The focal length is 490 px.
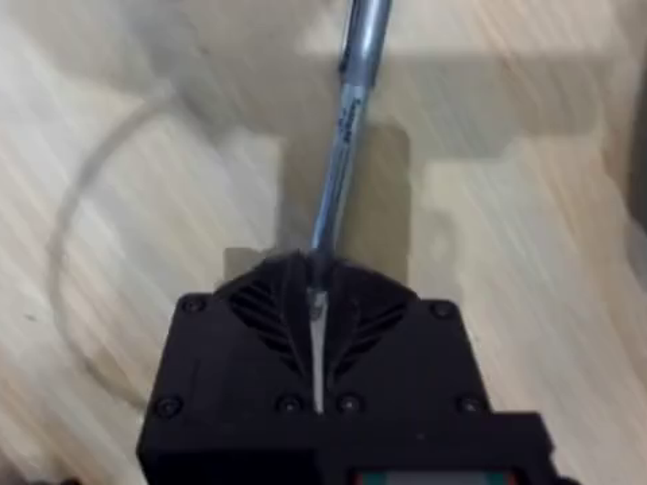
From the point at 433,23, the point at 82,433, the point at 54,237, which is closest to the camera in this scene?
the point at 433,23

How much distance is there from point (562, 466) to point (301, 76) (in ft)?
0.720

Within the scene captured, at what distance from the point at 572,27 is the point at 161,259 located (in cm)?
18.5

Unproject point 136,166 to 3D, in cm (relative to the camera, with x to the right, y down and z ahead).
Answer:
(-7.5, -3.1, 19.7)

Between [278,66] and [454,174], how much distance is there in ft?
0.266

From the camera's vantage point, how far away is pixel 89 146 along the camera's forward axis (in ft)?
0.639

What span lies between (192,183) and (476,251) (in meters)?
0.121

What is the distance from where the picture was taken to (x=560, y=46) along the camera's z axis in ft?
0.602

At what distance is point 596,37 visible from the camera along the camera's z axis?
18.2 cm

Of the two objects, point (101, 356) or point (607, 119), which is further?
point (101, 356)

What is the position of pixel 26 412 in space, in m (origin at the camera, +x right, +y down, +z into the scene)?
(-0.142, 0.081, 0.233)

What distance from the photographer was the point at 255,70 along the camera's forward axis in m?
0.186

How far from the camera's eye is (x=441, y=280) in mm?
212

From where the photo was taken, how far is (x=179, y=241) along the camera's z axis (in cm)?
20.7

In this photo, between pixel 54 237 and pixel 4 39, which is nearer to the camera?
pixel 4 39

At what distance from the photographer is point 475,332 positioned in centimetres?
22.0

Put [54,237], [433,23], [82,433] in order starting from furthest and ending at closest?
[82,433] > [54,237] > [433,23]

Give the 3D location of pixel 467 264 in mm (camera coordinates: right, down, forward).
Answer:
(61, 9, 210)

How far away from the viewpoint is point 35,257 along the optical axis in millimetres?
209

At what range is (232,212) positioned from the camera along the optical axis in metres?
0.203

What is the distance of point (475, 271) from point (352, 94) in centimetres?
9.0

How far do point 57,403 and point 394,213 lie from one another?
18.1cm
